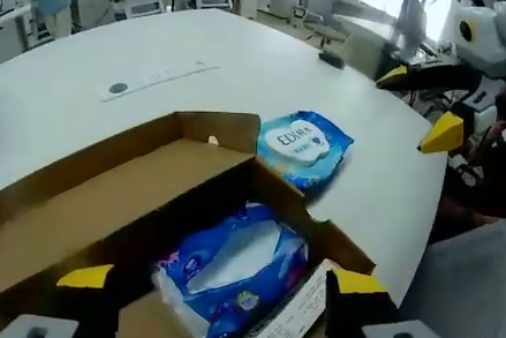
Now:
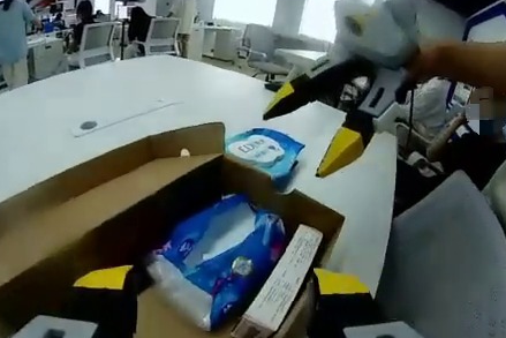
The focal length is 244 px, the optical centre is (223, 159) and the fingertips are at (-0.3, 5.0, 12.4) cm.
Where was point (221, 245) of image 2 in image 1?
[233, 268]
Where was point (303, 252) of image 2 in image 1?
[319, 295]
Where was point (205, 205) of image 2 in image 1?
[225, 214]
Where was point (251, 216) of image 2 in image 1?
[275, 234]
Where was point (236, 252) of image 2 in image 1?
[245, 285]
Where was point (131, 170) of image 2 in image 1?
[155, 148]
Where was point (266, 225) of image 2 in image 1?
[287, 255]
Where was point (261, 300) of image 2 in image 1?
out of view
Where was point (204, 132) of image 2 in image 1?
[236, 122]
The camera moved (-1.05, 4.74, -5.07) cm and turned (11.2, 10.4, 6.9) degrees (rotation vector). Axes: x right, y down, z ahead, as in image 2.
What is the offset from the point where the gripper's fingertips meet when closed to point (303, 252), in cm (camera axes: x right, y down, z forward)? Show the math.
Same point in image 1: (319, 295)
Lens distortion: too large to triangulate
Depth by eye ≈ 20.3 cm
Right of the camera ≈ 7.4 cm
Down from the camera ≈ 8.5 cm
Offset = (right, down, depth) - fingertips = (7.4, 8.5, 20.3) - (-0.3, 5.0, 12.4) = (7.7, 3.5, 7.9) cm
Between the fingers? no
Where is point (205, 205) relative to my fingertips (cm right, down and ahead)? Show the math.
Same point in image 1: (225, 214)
Lens distortion: small
Without the rotation = (225, 214) rotated by (-11.2, -10.4, -6.9) degrees = (189, 270)
Shift in y = 270 - 205 = 65 px
Pixels from centre = 270 - 159 = 111 px
Depth = (focal length × move down - pixels from centre × move ahead) / shift = (244 × 4.74 - 111 × (-5.07)) / 65 = (1156.56 - (-562.77)) / 65 = 1719.33 / 65 = 26.5 cm
Right of the camera ≈ -2.0 cm
Down from the camera ≈ 5.2 cm
Offset = (right, down, depth) - fingertips = (-2.0, 5.2, 26.5) - (-0.3, 5.0, 12.4) = (-1.7, 0.2, 14.1) cm
Between the fingers? no
